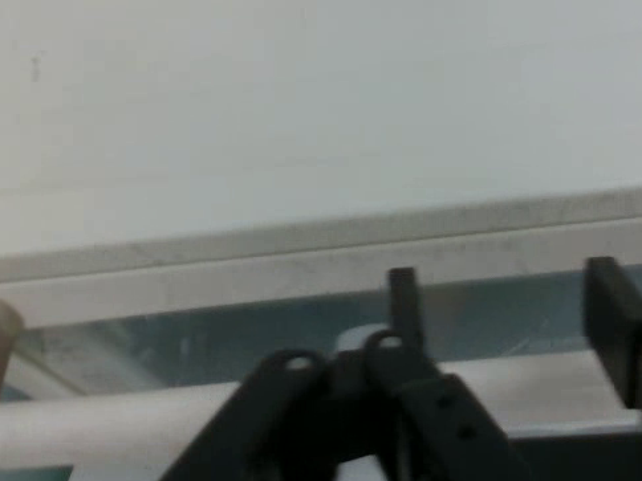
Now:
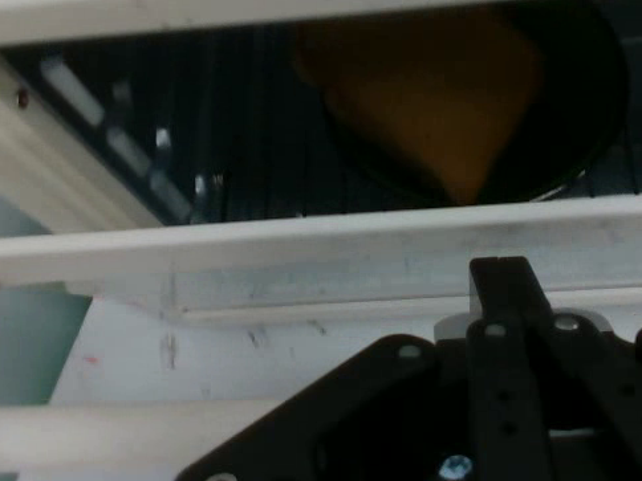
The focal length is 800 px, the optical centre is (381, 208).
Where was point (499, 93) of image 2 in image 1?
hidden
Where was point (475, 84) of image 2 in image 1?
hidden
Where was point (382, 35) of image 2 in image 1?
hidden
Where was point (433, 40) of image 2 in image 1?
hidden
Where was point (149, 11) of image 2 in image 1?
[144, 253]
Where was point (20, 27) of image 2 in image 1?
[33, 268]
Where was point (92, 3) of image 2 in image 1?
[96, 250]
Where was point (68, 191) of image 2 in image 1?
[65, 375]
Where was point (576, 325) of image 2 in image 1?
on the gripper
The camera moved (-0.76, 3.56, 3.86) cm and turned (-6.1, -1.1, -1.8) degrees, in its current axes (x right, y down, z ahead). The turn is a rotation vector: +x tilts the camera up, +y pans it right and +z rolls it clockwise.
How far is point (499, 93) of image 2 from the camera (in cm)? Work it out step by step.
Same point in image 1: hidden, so can't triangulate
Estimated depth: about 43.4 cm
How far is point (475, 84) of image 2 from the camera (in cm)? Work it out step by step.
Same point in image 1: hidden, so can't triangulate
Estimated depth: about 43.1 cm
